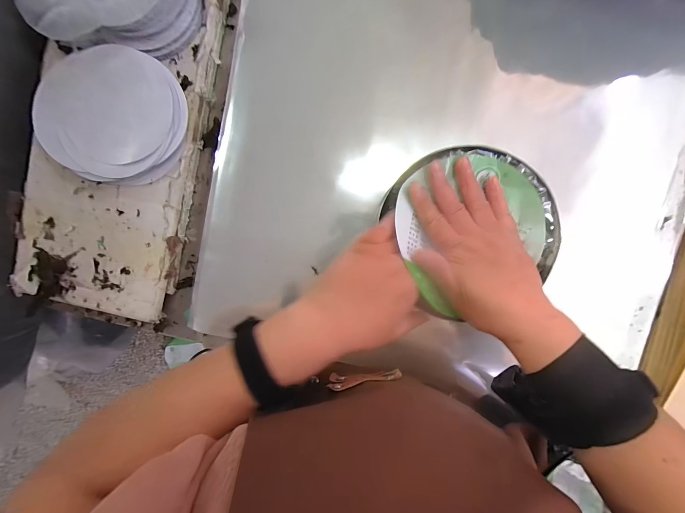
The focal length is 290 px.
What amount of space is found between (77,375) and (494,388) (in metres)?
1.498

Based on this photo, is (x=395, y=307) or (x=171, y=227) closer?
(x=395, y=307)

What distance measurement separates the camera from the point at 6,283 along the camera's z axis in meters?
0.341

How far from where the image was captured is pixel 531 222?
0.281m

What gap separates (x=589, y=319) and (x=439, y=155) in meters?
0.301

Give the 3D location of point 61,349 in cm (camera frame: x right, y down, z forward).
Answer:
(-48.4, 16.0, 50.3)

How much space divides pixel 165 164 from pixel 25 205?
17.5cm

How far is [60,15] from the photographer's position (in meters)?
0.254

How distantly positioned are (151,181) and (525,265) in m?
0.392

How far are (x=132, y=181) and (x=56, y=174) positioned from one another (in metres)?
0.089

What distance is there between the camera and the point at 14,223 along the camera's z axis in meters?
0.336

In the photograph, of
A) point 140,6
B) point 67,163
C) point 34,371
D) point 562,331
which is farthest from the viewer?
point 34,371

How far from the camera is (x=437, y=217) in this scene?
0.866 feet

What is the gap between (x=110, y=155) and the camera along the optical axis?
314 millimetres

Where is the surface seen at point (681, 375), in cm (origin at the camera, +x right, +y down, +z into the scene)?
(37.4, 13.1, 32.1)

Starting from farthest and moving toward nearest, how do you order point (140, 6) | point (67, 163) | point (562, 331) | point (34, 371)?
point (34, 371) > point (67, 163) > point (140, 6) > point (562, 331)

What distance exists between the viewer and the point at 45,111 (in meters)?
0.319

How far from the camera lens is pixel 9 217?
0.334m

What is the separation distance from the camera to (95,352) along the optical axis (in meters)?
0.549

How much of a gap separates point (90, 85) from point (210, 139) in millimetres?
128

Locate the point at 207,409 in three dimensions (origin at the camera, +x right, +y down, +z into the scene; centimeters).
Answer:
(-9.4, 10.7, 20.4)

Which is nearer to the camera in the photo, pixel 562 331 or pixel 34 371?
pixel 562 331
